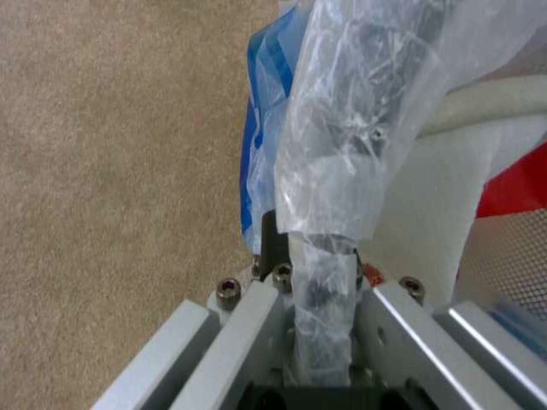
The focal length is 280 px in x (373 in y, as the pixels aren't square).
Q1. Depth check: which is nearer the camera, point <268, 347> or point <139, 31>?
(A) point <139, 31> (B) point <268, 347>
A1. B

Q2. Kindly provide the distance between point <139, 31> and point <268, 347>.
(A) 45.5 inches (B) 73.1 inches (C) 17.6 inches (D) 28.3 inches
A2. C

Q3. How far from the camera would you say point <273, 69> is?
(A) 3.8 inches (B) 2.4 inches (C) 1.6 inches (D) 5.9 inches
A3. D

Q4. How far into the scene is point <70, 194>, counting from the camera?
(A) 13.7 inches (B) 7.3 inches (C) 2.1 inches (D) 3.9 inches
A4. A

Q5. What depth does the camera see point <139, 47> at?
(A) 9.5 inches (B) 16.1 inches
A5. B

